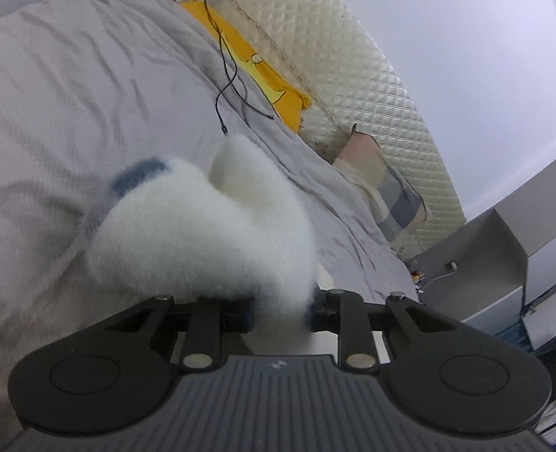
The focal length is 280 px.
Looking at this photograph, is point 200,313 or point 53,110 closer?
point 200,313

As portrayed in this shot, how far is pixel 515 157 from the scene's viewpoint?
1329mm

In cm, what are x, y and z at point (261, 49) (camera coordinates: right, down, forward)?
(-7.2, -73.4, 98.9)

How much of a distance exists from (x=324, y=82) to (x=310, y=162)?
0.490m

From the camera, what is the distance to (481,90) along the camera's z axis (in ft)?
3.595

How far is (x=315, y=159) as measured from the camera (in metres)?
0.896

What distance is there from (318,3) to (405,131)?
0.731 meters

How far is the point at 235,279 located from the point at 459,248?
6.899 ft

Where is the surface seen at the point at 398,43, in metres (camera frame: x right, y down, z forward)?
(0.571, -0.856, 1.014)

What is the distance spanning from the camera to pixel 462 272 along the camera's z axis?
1.753 meters

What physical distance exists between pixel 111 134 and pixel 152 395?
1.118 feet

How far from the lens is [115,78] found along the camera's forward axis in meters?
0.324

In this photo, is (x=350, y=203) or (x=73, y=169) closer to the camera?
(x=73, y=169)

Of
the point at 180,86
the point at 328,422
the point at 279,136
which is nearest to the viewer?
the point at 328,422

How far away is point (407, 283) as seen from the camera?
1.272 m

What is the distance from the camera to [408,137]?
121.8 centimetres

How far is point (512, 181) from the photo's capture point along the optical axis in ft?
4.681

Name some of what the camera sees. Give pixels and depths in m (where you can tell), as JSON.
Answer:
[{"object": "bed", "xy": [59, 104], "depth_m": 0.229}, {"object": "fluffy white garment", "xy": [207, 234]}, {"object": "quilted headboard", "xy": [354, 86], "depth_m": 1.096}]
